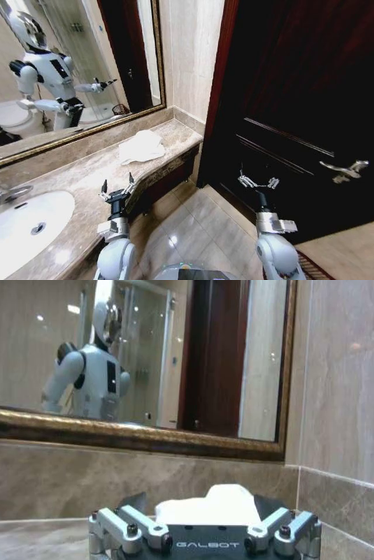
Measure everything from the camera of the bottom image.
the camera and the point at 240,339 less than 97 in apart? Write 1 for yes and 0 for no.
1

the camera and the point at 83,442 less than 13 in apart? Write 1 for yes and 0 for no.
0

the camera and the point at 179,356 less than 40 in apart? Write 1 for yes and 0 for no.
0

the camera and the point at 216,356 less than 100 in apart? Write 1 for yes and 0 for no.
1

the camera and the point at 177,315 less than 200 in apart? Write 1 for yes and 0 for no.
1

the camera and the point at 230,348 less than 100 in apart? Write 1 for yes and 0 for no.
1

